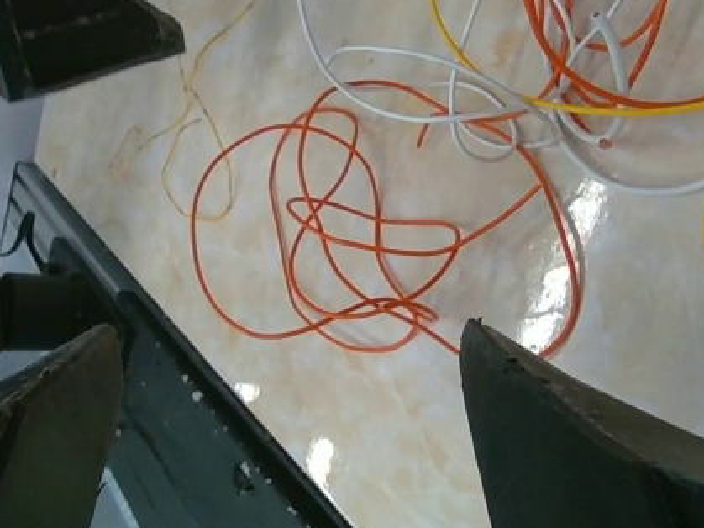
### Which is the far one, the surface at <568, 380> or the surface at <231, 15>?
the surface at <231, 15>

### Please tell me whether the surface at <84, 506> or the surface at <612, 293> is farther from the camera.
the surface at <612, 293>

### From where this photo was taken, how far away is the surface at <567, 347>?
8.7 in

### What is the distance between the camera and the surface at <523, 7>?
9.5 in

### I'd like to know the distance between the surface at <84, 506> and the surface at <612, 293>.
6.4 in

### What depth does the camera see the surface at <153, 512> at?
16.5 in

